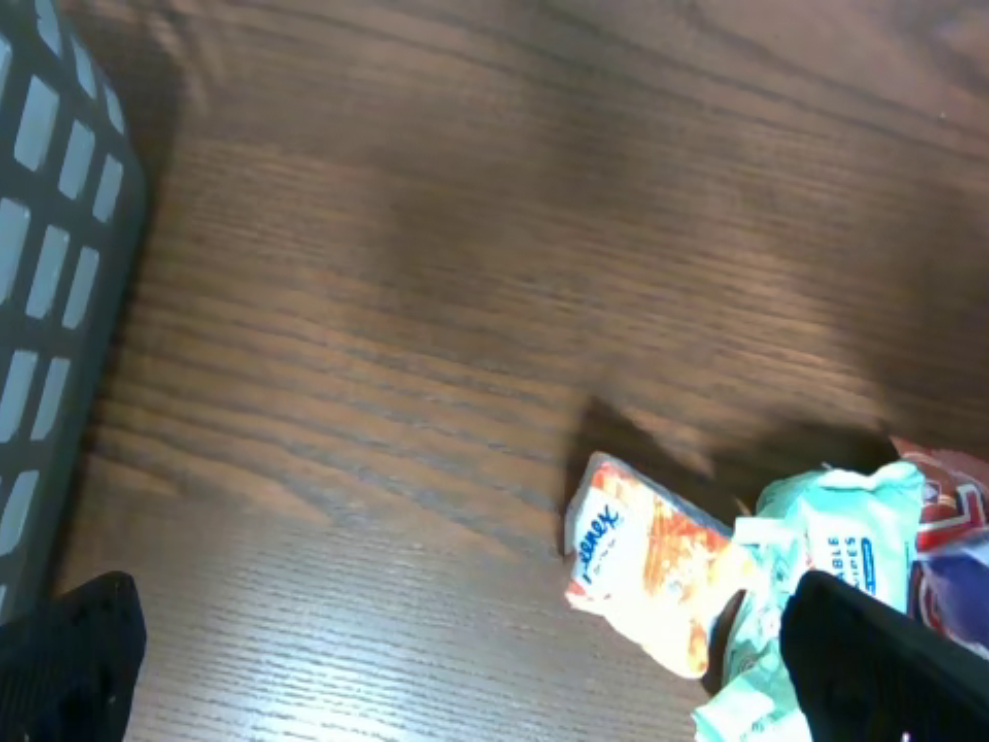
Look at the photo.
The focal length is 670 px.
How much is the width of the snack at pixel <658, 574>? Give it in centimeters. 5.7
